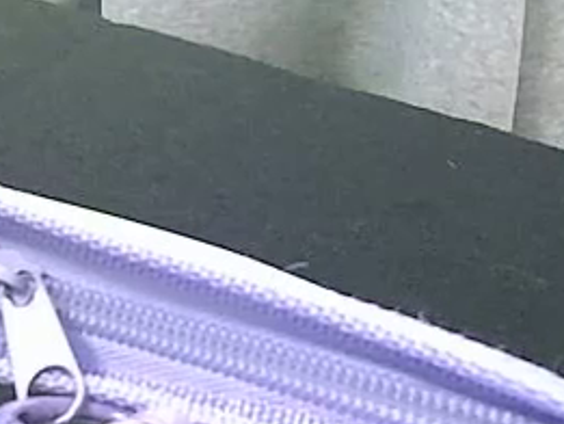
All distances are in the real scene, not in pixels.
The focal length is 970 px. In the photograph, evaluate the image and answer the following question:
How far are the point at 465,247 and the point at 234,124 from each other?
13.7 centimetres

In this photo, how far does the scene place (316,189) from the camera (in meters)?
0.44

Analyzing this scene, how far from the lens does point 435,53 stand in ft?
2.23

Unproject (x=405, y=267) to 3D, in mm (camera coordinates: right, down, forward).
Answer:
(49, 22, 395)

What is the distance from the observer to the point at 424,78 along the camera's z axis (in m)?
0.68

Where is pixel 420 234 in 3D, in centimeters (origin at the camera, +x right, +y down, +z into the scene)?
(5.8, 1.0, 41.6)

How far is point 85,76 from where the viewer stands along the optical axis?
514 mm

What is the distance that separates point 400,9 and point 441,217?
29.3 cm

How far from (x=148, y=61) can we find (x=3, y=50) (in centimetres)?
7.8

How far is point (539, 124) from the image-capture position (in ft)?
2.19

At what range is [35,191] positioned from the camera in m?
0.42

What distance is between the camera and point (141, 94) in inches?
19.79

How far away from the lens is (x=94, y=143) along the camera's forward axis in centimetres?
45.9

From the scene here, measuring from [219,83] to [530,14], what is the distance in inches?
9.69

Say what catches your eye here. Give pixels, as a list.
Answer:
- zipper slider (27, 340)
- pouch (355, 366)
